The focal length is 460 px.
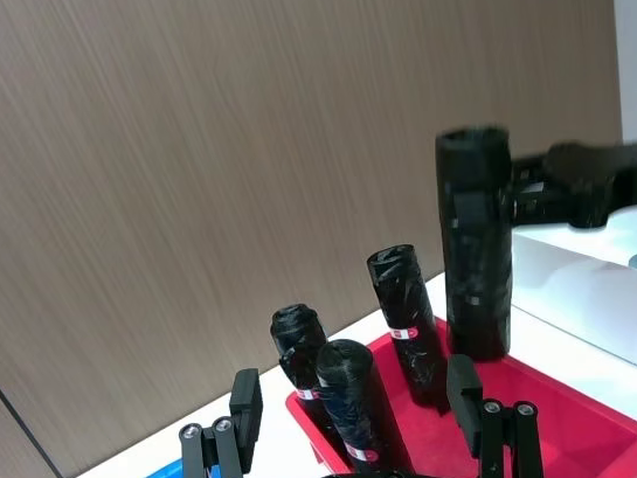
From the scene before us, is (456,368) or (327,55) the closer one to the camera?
(456,368)

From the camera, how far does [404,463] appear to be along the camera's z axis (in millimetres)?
328

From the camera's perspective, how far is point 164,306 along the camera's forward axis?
1.765ft

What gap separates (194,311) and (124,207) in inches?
5.72

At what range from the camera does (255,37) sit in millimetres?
517

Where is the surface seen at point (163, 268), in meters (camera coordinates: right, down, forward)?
(-0.176, 0.033, 0.529)

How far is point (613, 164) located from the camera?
0.247m

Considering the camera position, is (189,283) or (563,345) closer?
(563,345)

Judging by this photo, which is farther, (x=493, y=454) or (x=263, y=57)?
(x=263, y=57)

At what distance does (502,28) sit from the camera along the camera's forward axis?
0.655 metres

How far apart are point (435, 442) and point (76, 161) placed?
0.441 m

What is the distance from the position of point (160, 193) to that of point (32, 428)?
0.937 ft

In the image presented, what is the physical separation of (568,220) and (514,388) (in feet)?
0.666

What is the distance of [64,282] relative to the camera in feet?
1.606

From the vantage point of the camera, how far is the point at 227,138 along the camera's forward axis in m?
0.529

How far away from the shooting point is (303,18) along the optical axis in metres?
0.535

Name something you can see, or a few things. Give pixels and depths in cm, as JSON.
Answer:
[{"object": "black roll", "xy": [350, 402], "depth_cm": 29.6}, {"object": "white box", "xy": [613, 303], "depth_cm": 40.8}]

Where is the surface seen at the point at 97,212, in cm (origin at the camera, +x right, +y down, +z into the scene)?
(-23.1, -2.8, 48.9)
